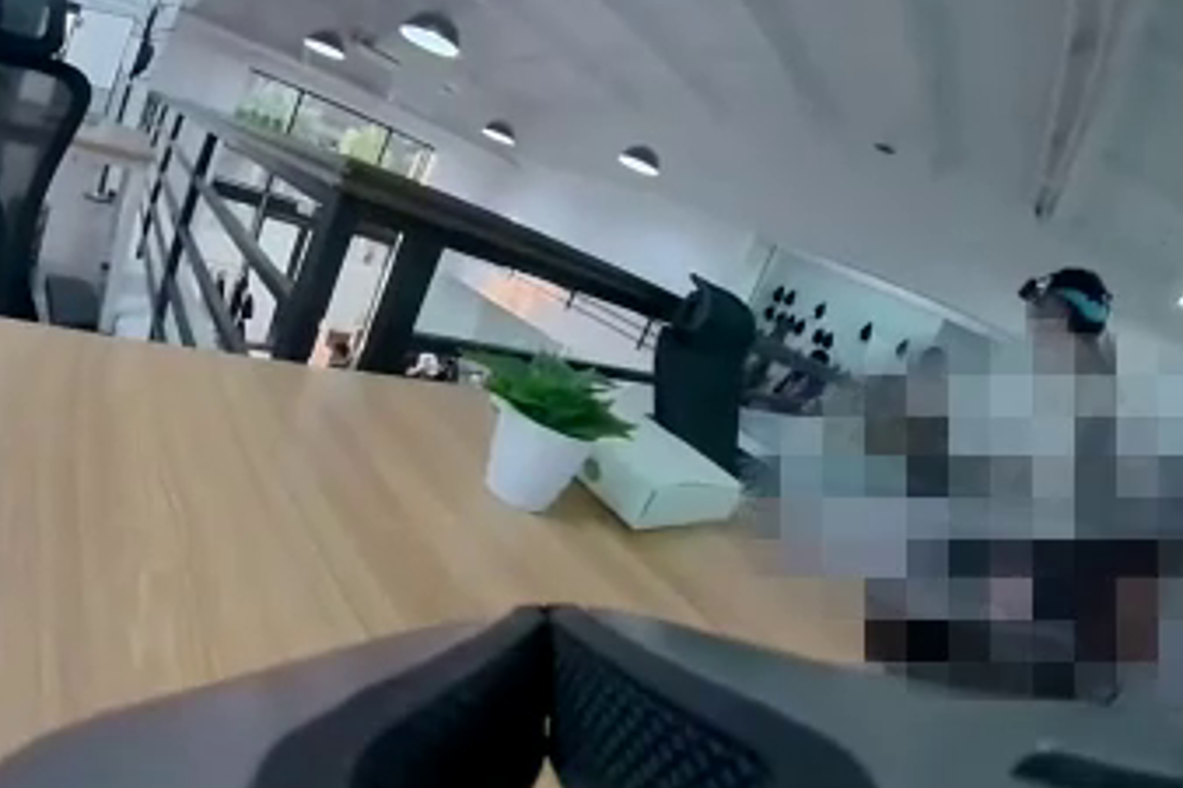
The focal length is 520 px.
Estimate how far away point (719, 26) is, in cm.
418.2
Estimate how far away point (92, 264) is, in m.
2.578
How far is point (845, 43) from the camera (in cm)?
356.8
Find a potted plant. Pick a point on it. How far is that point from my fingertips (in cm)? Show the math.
Where the fingertips would meet: pixel (566, 590), depth ≈ 11.0 cm
Potted plant: pixel (551, 408), depth ≈ 50.0 cm
Forward = object depth - fingertip depth = 50.0 - 11.0 = 39.0 cm
Right of the fingertips ≈ 1.2 cm
Down from the fingertips ≈ 0.4 cm
Total distance = √(forward² + right² + down²) = √(39.0² + 1.2² + 0.4²) = 39.0 cm
